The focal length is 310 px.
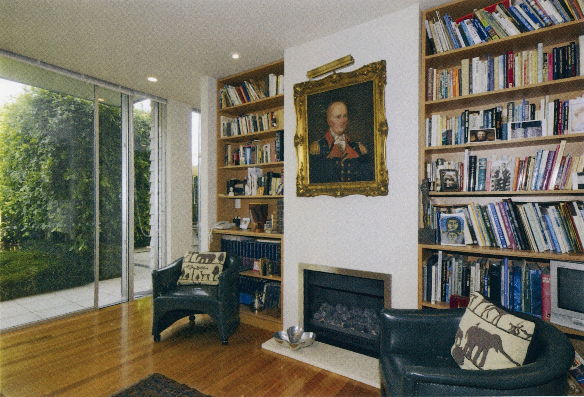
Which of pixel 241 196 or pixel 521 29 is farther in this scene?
pixel 241 196

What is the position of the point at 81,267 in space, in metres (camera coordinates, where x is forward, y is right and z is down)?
(3.74, -2.54, 0.83)

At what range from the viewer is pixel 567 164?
1921 mm

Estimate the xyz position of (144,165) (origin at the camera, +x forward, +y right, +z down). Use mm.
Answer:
(4430, -2101, -472)

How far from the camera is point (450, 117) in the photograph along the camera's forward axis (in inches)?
98.8

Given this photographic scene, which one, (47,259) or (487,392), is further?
(47,259)

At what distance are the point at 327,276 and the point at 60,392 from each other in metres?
2.12

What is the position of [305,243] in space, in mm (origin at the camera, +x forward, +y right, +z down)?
(2965, 125, 427)

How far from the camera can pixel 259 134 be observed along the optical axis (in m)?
3.49

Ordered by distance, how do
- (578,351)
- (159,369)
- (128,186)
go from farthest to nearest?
1. (128,186)
2. (159,369)
3. (578,351)

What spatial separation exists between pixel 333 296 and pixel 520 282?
144cm

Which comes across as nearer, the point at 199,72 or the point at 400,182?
the point at 400,182

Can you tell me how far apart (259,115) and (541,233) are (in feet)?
9.01

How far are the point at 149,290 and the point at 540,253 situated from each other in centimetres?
455

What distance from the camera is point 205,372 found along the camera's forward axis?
235 centimetres

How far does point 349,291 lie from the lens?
8.86 feet

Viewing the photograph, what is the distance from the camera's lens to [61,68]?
3.50 m

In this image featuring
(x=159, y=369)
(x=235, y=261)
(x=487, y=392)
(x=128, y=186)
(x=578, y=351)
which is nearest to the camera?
(x=487, y=392)

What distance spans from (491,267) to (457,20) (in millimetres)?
1798

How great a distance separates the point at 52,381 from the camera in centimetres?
225

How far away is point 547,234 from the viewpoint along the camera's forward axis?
1960 mm

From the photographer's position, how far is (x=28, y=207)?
10.9ft

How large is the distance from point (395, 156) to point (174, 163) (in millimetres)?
3366
